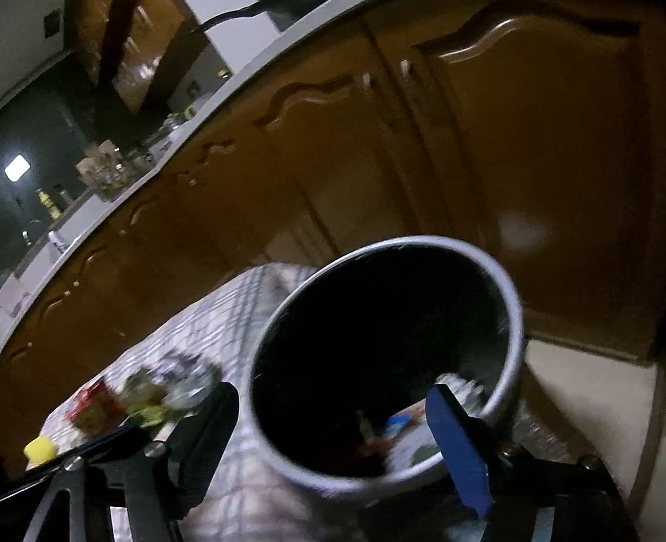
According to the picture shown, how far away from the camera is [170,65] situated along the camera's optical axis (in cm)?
121.8

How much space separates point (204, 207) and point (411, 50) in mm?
1134

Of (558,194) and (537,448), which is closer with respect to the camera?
(537,448)

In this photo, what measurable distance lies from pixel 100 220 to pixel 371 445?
1.525 metres

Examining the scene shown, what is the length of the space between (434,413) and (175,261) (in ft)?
5.248

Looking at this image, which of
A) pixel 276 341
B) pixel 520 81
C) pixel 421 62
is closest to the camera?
pixel 276 341

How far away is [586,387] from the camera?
1.517ft

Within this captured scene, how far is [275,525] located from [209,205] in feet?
4.159

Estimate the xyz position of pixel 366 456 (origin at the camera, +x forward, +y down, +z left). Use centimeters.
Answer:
(24.9, 17.1, -3.2)

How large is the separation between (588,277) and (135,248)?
5.535 ft

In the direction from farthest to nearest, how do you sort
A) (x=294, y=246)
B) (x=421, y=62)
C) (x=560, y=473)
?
(x=294, y=246) > (x=421, y=62) > (x=560, y=473)

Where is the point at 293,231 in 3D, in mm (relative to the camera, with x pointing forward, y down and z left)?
(963, -125, 124)

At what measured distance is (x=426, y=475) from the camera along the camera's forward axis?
0.390ft

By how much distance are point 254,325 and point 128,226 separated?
4.441ft

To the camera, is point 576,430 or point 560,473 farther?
point 576,430

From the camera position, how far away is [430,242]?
0.239 m

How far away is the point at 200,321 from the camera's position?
384 mm

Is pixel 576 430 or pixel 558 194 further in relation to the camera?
pixel 558 194

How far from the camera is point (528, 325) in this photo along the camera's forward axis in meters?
0.594

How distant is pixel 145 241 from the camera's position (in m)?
1.339

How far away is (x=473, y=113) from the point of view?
0.376 meters

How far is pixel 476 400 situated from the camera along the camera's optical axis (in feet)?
0.885

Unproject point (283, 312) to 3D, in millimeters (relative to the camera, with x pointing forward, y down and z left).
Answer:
(270, 36, 44)
